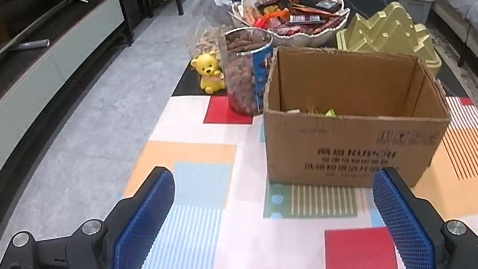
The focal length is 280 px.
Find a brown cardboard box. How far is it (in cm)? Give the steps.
Position in the image: (387, 101)
Endpoints: (353, 186), (359, 52)
Apparent size = √((359 − 353)² + (186 − 52)²) = 134 px
Real size ≈ 19.8 cm
Depth = focal length × real size / apparent size = 280 × 19.8 / 134 = 41.4 cm
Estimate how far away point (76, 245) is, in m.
0.06
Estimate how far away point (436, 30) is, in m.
1.63
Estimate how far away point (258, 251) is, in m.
0.32
